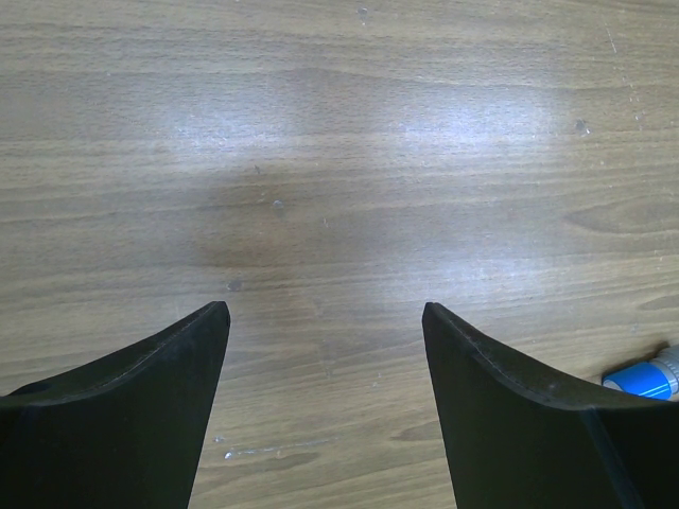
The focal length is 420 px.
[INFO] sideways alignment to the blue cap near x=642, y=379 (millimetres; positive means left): -215
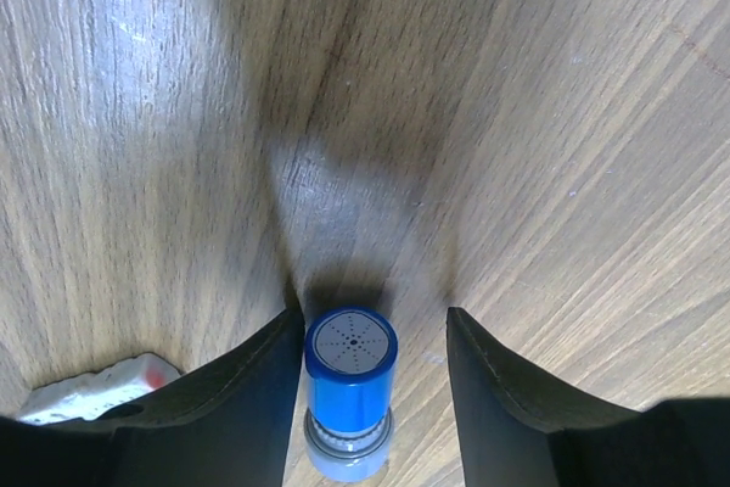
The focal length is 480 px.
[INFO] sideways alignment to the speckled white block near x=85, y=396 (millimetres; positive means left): 96
